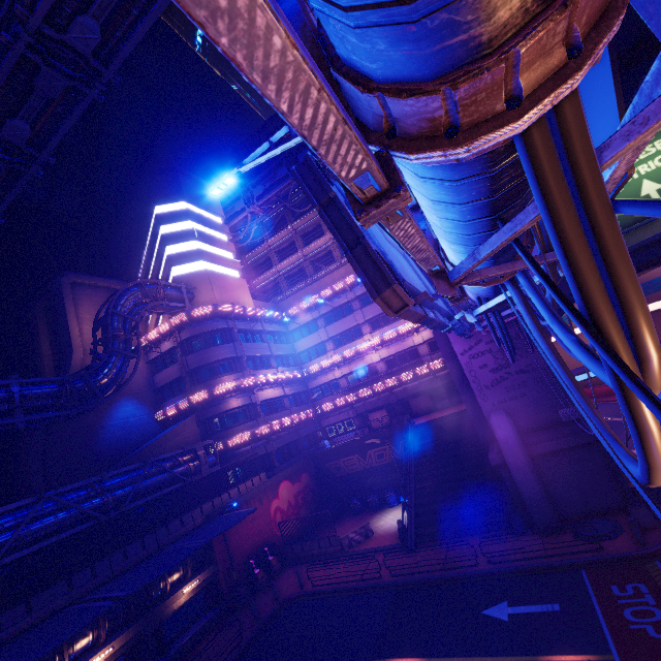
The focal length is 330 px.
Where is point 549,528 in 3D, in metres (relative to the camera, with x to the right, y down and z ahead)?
(10.01, 9.02, 15.07)

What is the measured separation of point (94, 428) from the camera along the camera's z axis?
27.2m

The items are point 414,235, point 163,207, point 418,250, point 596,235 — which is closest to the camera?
point 596,235

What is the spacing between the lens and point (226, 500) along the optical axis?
79.5 ft

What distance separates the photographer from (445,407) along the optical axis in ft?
108

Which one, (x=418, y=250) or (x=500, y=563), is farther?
(x=500, y=563)

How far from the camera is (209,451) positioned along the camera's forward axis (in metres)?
27.6

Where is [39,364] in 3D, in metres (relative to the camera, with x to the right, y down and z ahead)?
(-26.20, 3.02, 29.78)

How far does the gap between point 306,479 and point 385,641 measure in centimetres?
1910

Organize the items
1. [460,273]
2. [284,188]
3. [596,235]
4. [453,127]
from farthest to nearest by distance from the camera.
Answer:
[284,188], [460,273], [596,235], [453,127]

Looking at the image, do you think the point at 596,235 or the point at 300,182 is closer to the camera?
the point at 596,235

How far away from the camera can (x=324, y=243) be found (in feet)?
158

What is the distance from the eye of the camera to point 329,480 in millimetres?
33531

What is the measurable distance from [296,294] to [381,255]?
38.2 meters

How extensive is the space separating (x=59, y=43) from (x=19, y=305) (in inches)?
1911

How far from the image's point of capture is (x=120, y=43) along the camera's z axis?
11.8m

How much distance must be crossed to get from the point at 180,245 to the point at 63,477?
75.4 ft

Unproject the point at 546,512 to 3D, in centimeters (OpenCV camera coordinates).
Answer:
(1098, 925, 1677)

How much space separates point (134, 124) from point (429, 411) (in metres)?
65.0

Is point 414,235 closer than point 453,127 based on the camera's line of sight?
No

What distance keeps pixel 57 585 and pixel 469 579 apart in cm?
1914

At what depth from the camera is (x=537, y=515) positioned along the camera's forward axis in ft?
55.6

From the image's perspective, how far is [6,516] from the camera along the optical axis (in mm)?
14406
